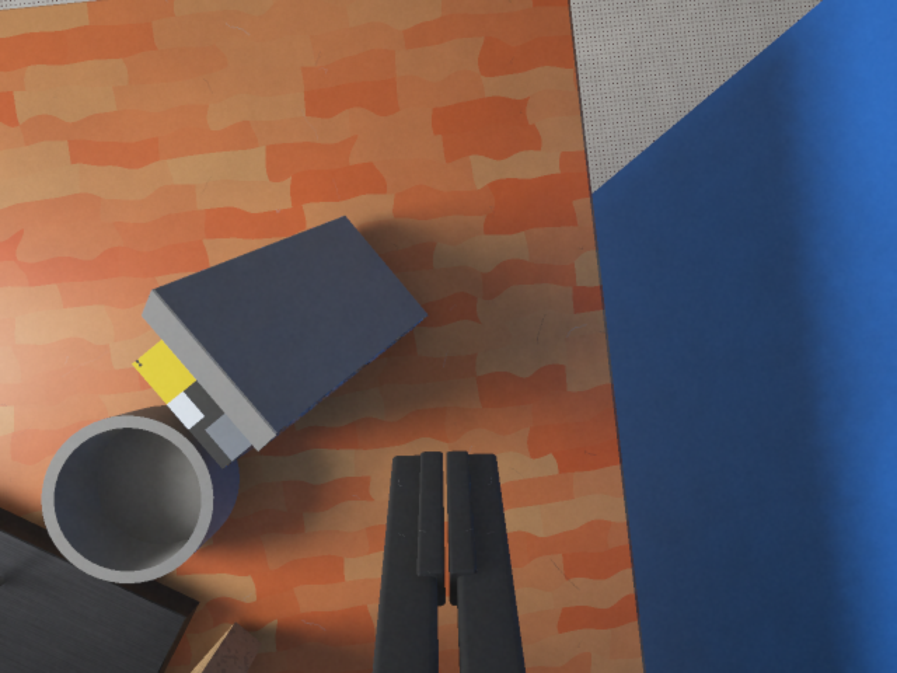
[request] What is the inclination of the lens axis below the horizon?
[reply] 88°.
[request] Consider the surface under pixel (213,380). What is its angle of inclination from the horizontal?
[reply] 41°.
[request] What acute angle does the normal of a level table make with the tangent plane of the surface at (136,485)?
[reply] 90°.
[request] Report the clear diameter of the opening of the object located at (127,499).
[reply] 0.059 m.
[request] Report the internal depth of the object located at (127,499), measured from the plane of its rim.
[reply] 0.025 m.
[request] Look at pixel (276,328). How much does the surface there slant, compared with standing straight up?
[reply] 41°.
